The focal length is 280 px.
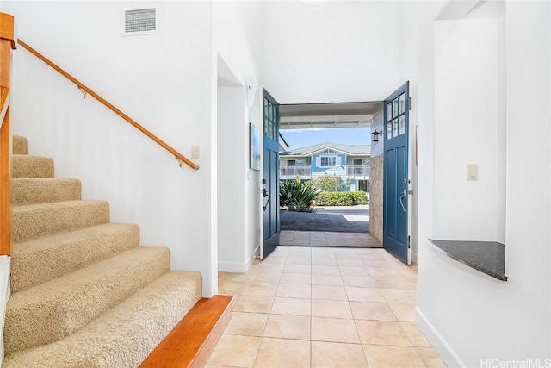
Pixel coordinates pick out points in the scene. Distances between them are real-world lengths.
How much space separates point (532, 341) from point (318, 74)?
417 centimetres

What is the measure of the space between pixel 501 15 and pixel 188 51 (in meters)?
2.20

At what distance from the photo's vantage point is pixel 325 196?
518 inches

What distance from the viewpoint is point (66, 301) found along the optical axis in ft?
4.38

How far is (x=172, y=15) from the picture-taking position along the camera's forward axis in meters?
2.27

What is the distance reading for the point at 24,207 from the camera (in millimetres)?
1795

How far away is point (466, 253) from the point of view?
5.11ft

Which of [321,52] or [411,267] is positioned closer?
[411,267]

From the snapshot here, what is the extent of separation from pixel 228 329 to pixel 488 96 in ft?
7.93

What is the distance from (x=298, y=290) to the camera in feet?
9.18

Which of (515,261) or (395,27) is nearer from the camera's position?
(515,261)

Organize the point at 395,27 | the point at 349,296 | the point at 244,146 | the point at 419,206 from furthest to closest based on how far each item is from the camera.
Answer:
the point at 395,27
the point at 244,146
the point at 349,296
the point at 419,206

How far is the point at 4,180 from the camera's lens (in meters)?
1.15

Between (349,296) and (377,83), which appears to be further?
(377,83)

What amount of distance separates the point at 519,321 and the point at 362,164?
16.2 meters

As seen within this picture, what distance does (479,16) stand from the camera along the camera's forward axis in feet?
5.90

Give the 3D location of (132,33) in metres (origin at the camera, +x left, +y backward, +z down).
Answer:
(1.21, -2.33, -1.28)

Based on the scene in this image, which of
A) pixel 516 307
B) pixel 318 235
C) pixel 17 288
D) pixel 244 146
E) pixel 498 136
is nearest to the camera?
pixel 516 307

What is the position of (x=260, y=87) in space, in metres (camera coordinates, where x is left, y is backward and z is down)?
(0.21, -3.92, -1.37)

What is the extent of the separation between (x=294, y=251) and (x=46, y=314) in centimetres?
338

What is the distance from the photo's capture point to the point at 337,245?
4.73 metres

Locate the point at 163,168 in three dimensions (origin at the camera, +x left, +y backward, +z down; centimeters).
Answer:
(94, -230, -13)

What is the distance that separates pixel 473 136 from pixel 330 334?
5.51ft
